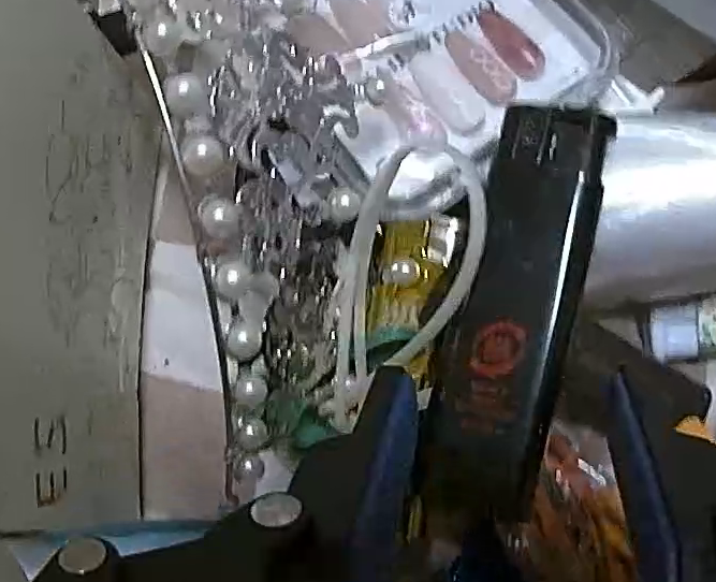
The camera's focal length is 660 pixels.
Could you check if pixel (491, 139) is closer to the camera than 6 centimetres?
no
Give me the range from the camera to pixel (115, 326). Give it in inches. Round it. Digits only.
6
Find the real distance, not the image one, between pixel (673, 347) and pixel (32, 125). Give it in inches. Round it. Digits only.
6
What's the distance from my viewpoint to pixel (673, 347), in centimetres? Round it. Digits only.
15
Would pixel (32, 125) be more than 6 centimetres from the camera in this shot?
yes
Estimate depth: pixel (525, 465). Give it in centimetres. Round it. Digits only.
12
